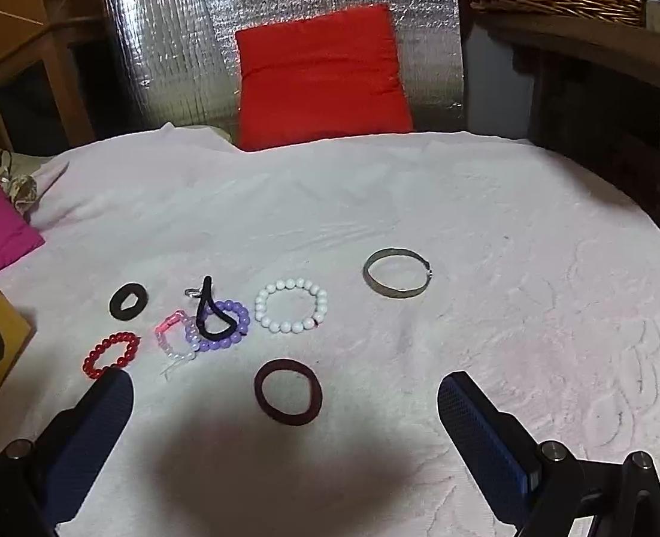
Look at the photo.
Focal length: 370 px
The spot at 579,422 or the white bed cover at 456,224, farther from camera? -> The white bed cover at 456,224.
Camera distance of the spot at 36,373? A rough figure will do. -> 27 centimeters.
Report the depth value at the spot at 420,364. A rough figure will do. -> 25 centimeters.
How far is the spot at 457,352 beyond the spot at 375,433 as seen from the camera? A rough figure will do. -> 4 centimeters.
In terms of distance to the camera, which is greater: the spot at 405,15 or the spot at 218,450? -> The spot at 405,15.
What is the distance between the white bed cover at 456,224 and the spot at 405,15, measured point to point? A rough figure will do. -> 72 centimeters.
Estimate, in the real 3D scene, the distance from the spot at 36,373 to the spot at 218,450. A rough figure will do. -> 22 centimeters.
